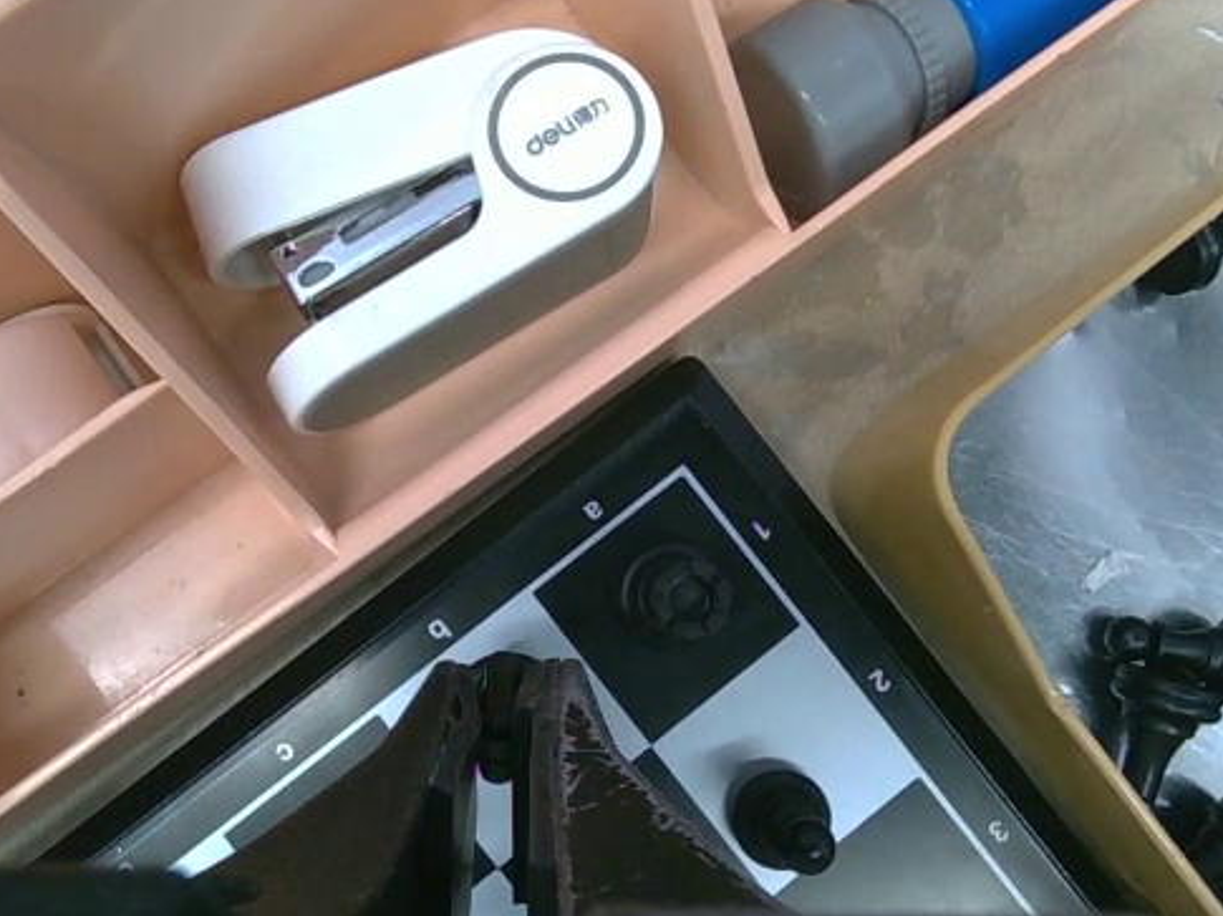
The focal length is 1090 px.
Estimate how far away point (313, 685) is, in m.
0.175
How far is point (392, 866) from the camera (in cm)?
7.8
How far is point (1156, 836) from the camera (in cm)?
14.5
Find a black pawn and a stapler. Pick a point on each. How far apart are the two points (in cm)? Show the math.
Black pawn: pixel (777, 803), depth ≈ 17.2 cm
Stapler: pixel (429, 203), depth ≈ 14.7 cm
Gap across the image ≈ 10.2 cm
Depth gap = 17.2 − 14.7 = 2.5 cm
Total distance = √(gap across the image² + depth gap²) = √(10.2² + 2.5²) = 10.5 cm
